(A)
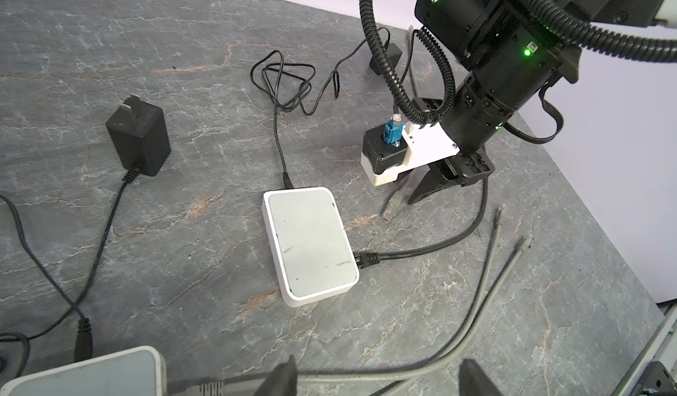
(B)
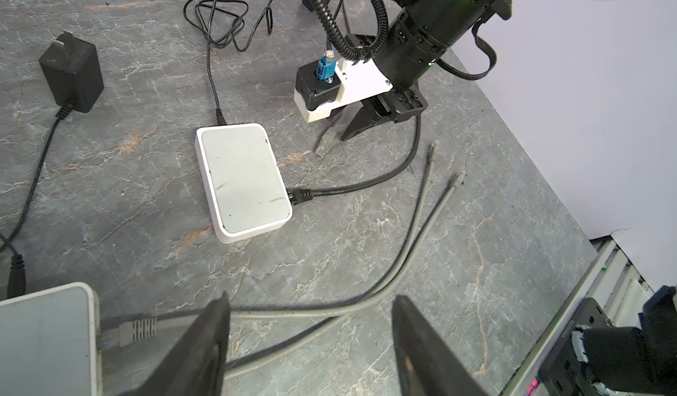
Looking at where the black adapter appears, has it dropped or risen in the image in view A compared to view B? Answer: Dropped.
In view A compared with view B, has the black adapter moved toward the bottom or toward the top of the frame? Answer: Toward the bottom.
